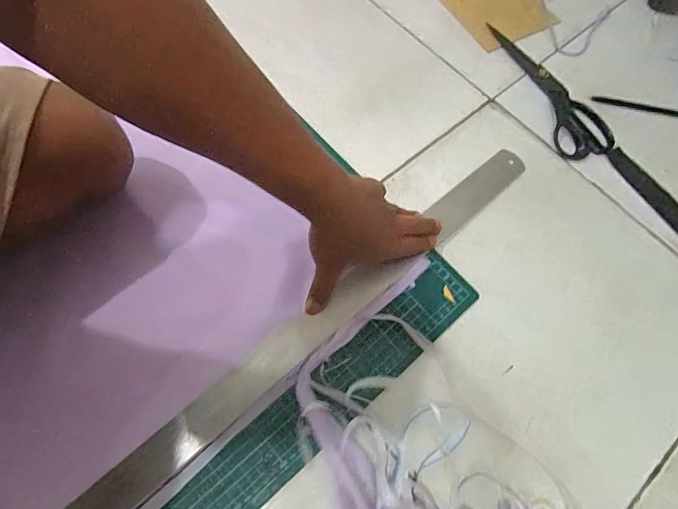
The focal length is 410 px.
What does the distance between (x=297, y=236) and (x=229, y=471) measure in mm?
229

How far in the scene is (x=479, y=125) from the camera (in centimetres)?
54.0

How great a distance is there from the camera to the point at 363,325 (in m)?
0.422

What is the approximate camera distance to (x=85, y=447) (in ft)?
1.206

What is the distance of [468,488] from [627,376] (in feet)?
0.693

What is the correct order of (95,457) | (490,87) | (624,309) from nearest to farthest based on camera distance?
(95,457) < (624,309) < (490,87)

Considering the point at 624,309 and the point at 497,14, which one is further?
the point at 497,14

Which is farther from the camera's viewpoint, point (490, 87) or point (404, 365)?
point (490, 87)

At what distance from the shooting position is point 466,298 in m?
0.446

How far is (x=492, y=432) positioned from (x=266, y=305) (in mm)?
251

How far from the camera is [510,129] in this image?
539 mm

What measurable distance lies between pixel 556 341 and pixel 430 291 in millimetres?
146

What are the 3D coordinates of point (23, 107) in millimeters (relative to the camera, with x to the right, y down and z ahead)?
(-247, -116, 324)

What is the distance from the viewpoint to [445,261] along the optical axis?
46.2cm

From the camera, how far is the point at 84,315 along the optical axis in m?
0.397

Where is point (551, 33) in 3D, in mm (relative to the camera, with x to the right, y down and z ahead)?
(314, -325, 610)

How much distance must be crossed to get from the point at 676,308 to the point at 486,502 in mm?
324

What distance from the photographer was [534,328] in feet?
1.482

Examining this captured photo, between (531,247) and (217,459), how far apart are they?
15.90 inches

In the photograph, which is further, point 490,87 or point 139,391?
point 490,87

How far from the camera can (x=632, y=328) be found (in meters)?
0.459

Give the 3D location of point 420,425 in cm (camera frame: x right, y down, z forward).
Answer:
(7.7, 16.2, 39.1)

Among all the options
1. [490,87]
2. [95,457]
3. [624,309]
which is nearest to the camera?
[95,457]
